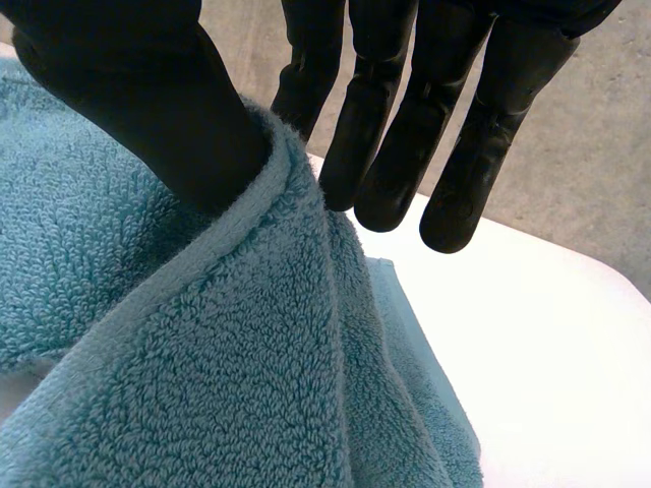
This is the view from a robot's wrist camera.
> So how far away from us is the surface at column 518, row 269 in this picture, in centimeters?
49.9
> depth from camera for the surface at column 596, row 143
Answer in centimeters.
55.3
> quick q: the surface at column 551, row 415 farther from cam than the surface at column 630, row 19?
no
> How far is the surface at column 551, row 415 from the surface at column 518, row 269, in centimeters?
23.2
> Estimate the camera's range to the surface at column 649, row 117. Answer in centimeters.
52.7
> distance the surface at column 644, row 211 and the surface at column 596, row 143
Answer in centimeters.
12.4
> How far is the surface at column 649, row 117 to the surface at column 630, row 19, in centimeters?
12.6
